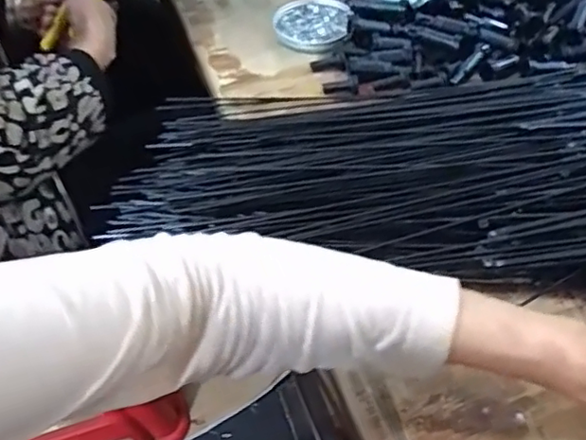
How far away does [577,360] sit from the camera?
305mm

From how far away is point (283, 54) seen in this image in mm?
668

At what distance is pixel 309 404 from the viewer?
3.720 ft

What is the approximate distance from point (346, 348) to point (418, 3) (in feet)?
1.501

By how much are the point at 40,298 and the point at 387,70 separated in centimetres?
44.6

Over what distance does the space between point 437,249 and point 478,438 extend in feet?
0.463

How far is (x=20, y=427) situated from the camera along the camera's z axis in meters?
0.272

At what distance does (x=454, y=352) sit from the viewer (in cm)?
31.5

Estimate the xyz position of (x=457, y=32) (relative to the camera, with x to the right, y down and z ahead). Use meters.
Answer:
(0.177, -0.197, 0.617)

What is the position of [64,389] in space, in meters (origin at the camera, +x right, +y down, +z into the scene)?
(-0.099, 0.077, 0.273)

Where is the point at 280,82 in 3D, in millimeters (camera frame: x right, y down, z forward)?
(-8, -140, 636)

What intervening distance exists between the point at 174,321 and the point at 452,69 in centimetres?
42.2

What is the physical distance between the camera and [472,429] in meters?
0.367

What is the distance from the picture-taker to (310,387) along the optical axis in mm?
1149

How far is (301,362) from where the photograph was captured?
1.135 ft

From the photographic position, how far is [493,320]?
319 millimetres

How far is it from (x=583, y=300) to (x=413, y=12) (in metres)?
0.377
